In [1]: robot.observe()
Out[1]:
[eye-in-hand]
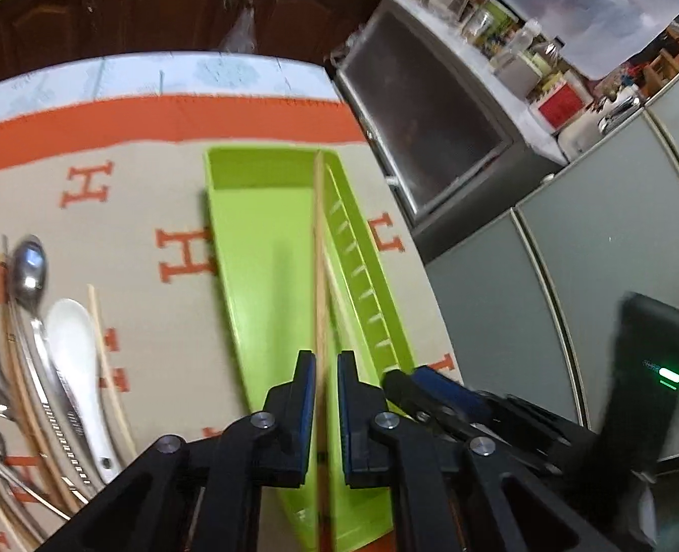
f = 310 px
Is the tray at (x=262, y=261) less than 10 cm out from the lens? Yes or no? No.
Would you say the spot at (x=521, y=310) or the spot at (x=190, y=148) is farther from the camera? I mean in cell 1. The spot at (x=521, y=310).
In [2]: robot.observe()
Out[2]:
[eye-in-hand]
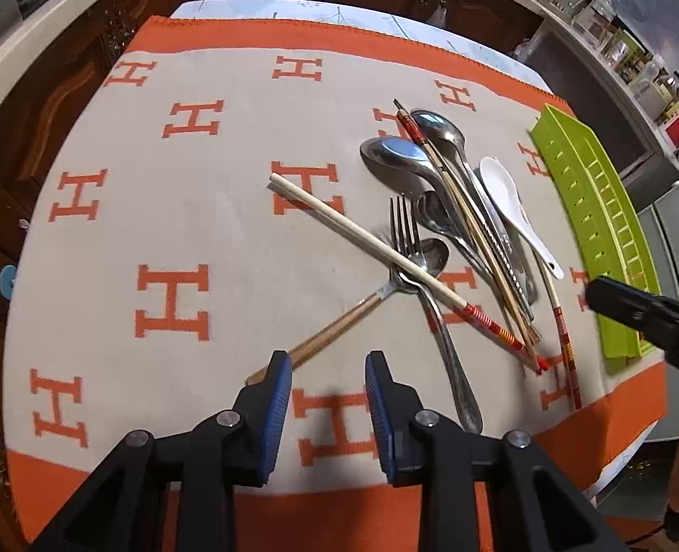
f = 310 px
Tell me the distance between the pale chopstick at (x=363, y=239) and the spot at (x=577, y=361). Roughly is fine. ~21 cm.
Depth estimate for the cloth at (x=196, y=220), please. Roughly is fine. ~18 cm.
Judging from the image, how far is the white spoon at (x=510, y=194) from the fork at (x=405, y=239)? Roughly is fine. ~12 cm.
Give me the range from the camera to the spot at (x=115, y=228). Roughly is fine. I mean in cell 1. ~19 cm.
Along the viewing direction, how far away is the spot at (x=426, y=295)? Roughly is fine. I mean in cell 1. ~29 cm.
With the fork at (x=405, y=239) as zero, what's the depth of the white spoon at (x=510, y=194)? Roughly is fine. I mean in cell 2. ~4 cm.
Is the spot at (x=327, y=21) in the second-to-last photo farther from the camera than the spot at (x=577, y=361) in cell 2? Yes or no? Yes.
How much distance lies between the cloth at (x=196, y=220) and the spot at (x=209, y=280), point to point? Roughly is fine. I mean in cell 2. ~4 cm.
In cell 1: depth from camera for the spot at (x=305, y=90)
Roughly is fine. ~36 cm.
